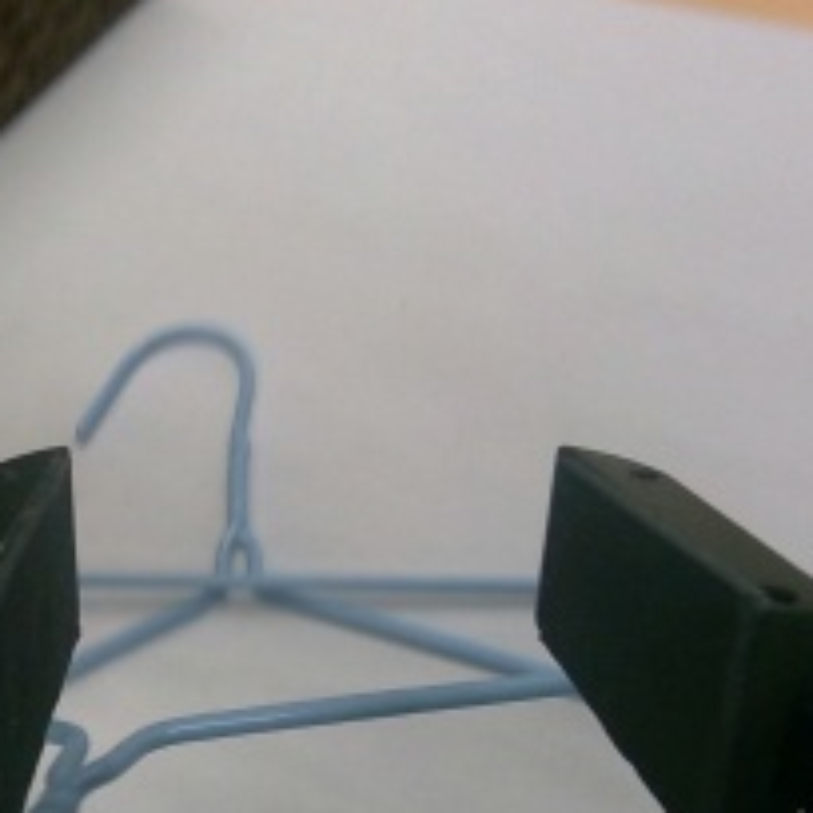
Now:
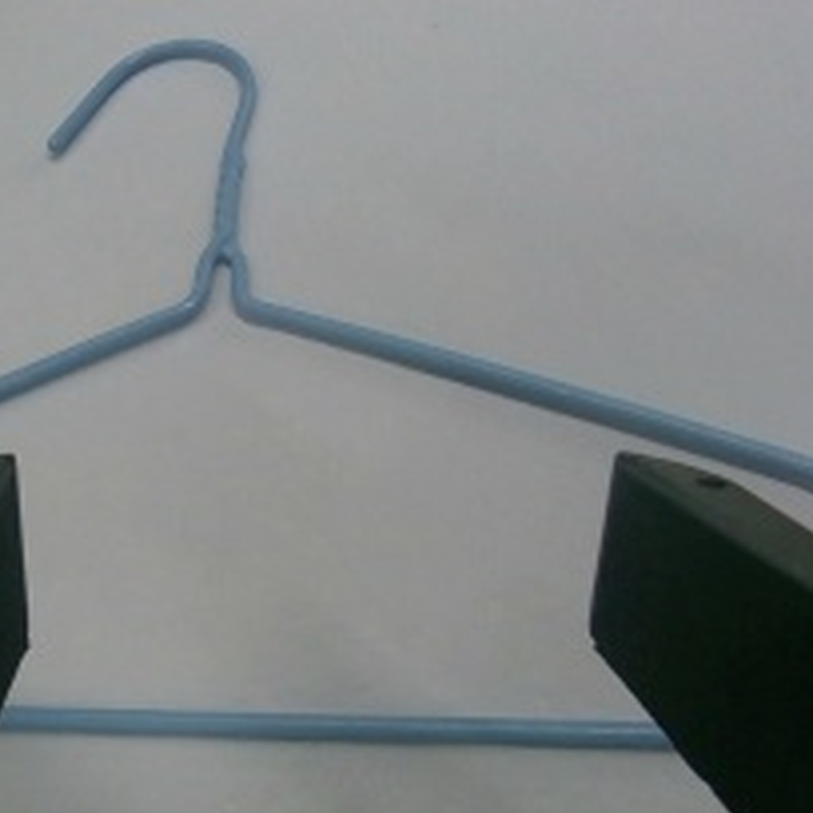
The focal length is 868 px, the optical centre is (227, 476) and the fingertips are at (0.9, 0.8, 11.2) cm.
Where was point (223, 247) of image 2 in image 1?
[238, 532]
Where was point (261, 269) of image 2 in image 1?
[270, 551]
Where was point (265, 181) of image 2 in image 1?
[268, 466]
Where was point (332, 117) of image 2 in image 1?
[322, 398]
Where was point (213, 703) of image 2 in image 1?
out of view
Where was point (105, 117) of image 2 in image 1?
[124, 400]
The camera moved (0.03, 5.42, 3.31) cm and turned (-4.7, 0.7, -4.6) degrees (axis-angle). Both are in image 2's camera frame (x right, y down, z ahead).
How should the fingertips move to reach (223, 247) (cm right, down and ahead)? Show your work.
In image 1: (238, 532)
Lens distortion: small
With the camera's turn undone = (238, 532) rotated by (4.7, -0.7, 4.6) degrees = (226, 461)
Parallax in y = 461 - 247 = 214 px
Pixels from centre = 461 - 476 = -15 px
Depth = (focal length * move down - pixels from centre * move ahead) / parallax = (868 * 5.42 - (-15) * 3.31) / 214 = (4704.56 - (-49.65)) / 214 = 4754.21 / 214 = 22.2 cm
Right of the camera = (x - centre x) * depth / focal length = (223 - 227) * 22.2 / 868 = -0.1 cm
Down from the camera = (y - centre y) * depth / focal length = (247 - 476) * 22.2 / 868 = -5.9 cm
From the fingertips = (right, down, depth) - fingertips = (-0.1, -5.9, 22.2) - (0.9, 0.8, 11.2) = (-1.0, -6.7, 11.0) cm
Is that point where the fingertips would close? no
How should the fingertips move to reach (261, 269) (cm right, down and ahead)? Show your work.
In image 1: (270, 551)
Lens distortion: small
With the camera's turn undone = (270, 551) rotated by (4.7, -0.7, 4.6) degrees = (256, 482)
Parallax in y = 482 - 269 = 213 px
Pixels from centre = 482 - 476 = 6 px
Depth = (focal length * move down - pixels from centre * move ahead) / parallax = (868 * 5.42 - 6 * 3.31) / 213 = (4704.56 - 19.86) / 213 = 4684.7 / 213 = 22.0 cm
Right of the camera = (x - centre x) * depth / focal length = (261 - 227) * 22.0 / 868 = 0.9 cm
Down from the camera = (y - centre y) * depth / focal length = (269 - 476) * 22.0 / 868 = -5.2 cm
From the fingertips = (right, down, depth) - fingertips = (0.9, -5.2, 22.0) - (0.9, 0.8, 11.2) = (0.0, -6.0, 10.8) cm
Is that point where the fingertips would close? no
